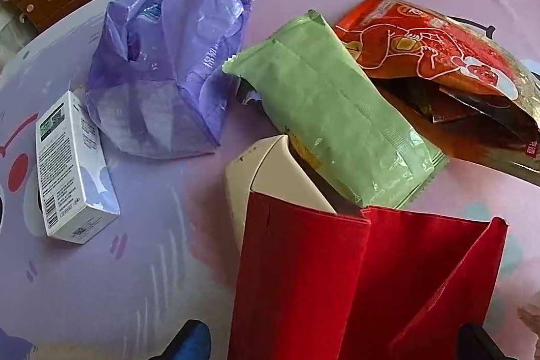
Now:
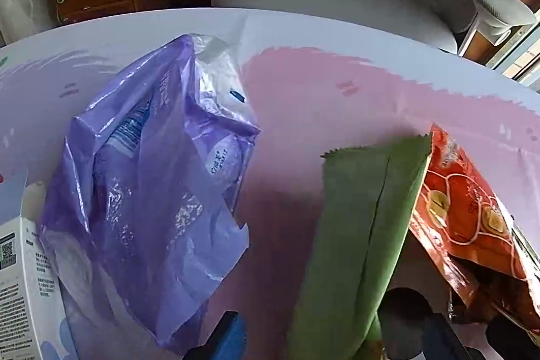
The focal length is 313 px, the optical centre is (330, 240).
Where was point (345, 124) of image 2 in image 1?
out of view
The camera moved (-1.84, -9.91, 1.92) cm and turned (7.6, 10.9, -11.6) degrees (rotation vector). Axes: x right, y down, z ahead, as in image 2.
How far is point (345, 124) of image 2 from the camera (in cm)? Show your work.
In image 1: out of view, so can't triangulate
Depth by eye ≈ 19.0 cm
